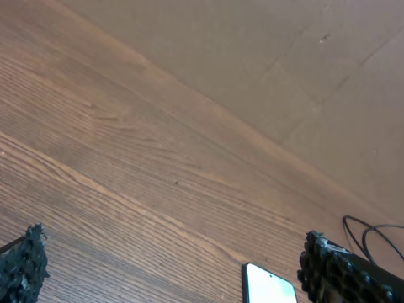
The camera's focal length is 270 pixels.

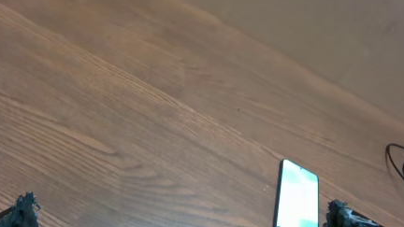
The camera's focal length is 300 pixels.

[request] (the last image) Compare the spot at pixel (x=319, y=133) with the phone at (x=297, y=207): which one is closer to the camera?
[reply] The phone at (x=297, y=207).
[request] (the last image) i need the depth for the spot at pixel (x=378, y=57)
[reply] ~805 millimeters.
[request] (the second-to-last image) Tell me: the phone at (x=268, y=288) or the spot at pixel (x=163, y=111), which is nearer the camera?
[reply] The phone at (x=268, y=288).
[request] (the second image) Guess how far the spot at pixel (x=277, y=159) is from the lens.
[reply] ~571 millimeters.
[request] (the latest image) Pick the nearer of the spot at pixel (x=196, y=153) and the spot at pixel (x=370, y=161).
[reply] The spot at pixel (x=196, y=153).
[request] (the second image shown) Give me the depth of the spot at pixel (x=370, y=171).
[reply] ~668 millimeters.
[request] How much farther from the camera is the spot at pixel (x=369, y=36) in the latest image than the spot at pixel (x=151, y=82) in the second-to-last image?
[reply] 259 millimeters.
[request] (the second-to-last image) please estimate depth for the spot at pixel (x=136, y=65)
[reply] ~531 millimeters.
